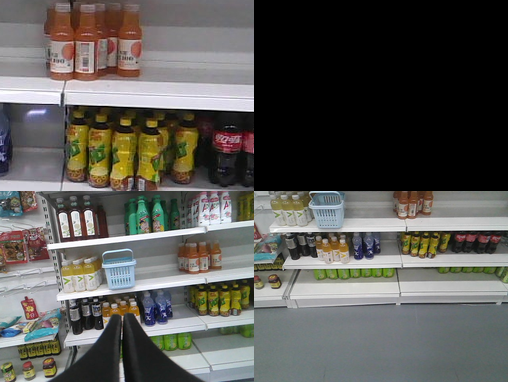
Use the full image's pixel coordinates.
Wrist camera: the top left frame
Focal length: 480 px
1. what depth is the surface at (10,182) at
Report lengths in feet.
4.3 feet
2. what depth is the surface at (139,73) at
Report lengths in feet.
4.4 feet
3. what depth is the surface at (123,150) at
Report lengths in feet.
4.1 feet
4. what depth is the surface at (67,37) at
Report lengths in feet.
4.0 feet
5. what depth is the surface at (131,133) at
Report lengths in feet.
4.1 feet
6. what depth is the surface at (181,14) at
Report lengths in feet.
4.8 feet
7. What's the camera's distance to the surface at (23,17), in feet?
4.7 feet
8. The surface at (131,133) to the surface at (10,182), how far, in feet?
1.2 feet
